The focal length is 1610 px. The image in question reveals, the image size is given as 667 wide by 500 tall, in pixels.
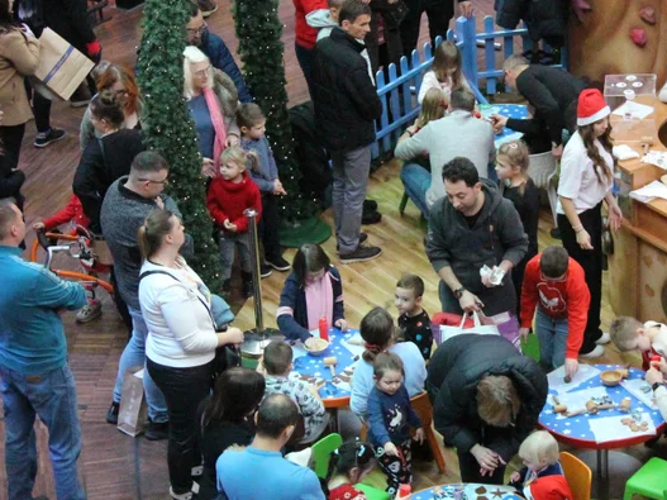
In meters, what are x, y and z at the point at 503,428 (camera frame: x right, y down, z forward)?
(0.82, 0.87, 7.82)

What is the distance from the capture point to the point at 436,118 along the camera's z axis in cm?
1027

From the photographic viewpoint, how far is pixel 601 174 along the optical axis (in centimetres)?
890

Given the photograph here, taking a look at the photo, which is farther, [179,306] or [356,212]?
[356,212]

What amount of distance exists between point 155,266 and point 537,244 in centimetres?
280

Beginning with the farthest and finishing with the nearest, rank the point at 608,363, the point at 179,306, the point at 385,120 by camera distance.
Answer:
the point at 385,120 → the point at 608,363 → the point at 179,306

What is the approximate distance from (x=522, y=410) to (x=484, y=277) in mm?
1022

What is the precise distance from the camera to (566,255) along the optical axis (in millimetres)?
8501

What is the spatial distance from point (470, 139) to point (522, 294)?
1255mm

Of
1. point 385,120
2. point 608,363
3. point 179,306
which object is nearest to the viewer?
point 179,306

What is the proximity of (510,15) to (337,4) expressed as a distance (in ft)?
6.29

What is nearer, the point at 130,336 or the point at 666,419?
the point at 666,419

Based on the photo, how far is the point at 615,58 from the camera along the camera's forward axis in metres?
11.5

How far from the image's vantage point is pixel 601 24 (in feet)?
37.7

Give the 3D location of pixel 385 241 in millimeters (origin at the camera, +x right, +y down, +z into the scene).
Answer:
(353, -60, 10999)

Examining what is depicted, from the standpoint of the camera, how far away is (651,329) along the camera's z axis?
27.4 feet

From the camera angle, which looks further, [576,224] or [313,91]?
[313,91]

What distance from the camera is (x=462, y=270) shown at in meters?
8.76

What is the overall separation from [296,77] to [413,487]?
5421mm

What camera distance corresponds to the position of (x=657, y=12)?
10951 mm

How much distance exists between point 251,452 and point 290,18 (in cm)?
833

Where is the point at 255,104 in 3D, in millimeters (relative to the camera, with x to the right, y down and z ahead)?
(-480, -895, 9971)

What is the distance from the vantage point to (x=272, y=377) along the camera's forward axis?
320 inches
